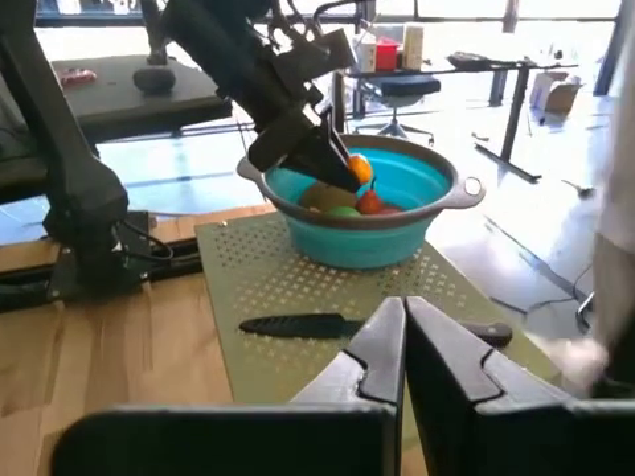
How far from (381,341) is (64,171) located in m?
0.584

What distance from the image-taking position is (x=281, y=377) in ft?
1.023

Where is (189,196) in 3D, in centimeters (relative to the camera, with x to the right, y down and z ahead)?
(-78.5, -26.1, 277.6)

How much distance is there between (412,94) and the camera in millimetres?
3005

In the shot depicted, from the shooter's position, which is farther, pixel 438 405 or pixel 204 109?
pixel 204 109

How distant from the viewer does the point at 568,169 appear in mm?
3009

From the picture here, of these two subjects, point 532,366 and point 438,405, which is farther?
point 532,366

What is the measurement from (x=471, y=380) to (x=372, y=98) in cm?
346.1

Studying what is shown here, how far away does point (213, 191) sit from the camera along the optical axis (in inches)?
111.20

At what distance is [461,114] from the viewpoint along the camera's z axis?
3937 millimetres

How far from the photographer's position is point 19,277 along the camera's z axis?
0.658m

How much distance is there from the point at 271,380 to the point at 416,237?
0.584ft

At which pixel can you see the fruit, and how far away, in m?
(357, 168), 0.403 m

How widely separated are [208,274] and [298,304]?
0.099 m

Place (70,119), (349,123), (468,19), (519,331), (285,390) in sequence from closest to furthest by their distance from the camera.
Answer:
(285,390)
(519,331)
(70,119)
(349,123)
(468,19)

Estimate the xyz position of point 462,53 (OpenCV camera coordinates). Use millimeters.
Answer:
(878, -1120, 2496)

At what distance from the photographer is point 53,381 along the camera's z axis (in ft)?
1.676

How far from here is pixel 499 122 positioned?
3797 mm
